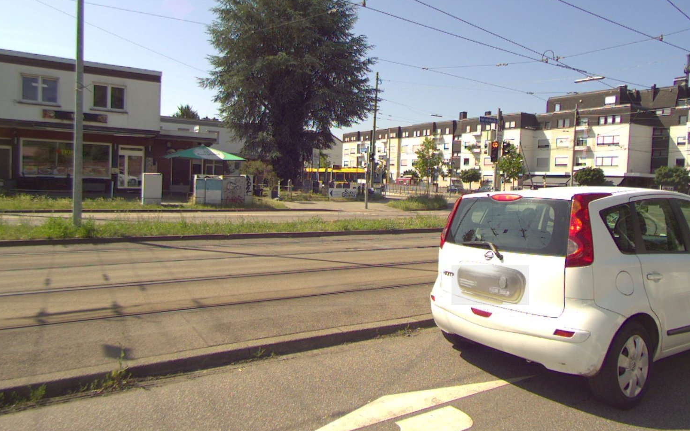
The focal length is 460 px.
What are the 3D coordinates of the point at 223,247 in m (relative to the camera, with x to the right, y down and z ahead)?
(-2.49, 0.62, 9.37)

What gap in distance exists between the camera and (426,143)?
76.8 meters

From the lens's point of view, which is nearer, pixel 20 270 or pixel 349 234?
pixel 20 270

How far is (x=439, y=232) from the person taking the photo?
4322 mm

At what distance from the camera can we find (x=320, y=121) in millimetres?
35631

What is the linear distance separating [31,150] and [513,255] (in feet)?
108

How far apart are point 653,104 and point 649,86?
2.60 meters

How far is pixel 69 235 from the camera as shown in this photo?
910cm

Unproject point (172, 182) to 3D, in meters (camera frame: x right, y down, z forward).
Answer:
(-11.36, -2.11, 29.79)

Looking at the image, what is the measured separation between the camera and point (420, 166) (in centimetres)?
7698

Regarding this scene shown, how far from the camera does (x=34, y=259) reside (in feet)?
23.7

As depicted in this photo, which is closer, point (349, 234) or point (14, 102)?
point (349, 234)

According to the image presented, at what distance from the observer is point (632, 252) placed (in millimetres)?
3576

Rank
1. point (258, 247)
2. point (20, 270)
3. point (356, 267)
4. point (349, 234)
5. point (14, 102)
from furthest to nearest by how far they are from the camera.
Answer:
point (14, 102) > point (349, 234) > point (258, 247) > point (356, 267) > point (20, 270)

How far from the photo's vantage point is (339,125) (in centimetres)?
3838

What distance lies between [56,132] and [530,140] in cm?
6774

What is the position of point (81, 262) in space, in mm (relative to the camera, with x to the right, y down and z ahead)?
(-4241, 719, 7273)

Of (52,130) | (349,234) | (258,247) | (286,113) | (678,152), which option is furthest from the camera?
(678,152)

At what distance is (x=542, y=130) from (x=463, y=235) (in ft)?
249

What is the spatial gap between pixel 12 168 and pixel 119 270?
22755 millimetres

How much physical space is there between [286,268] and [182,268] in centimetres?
164

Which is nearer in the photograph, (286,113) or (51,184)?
(51,184)

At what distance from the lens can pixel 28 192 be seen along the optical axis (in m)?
20.6
